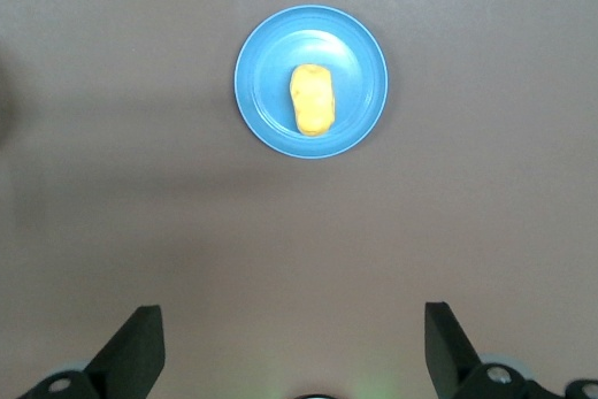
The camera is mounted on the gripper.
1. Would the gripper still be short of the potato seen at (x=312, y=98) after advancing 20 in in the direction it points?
nope
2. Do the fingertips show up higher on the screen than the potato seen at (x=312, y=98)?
nope
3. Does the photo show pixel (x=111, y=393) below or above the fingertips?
below
